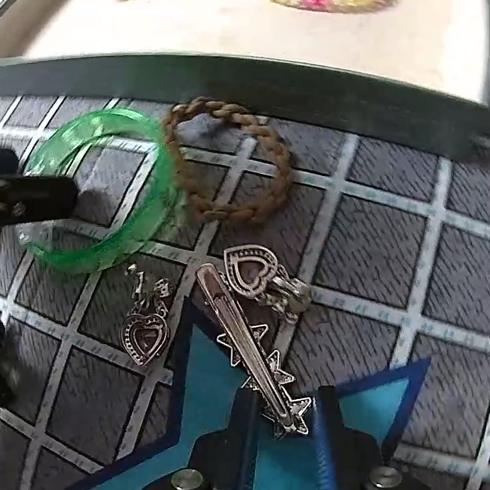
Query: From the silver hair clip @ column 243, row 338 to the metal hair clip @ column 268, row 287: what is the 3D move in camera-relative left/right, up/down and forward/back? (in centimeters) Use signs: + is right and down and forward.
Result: [0.8, -1.7, 0.5]
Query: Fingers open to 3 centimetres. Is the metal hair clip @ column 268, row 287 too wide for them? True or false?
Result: False
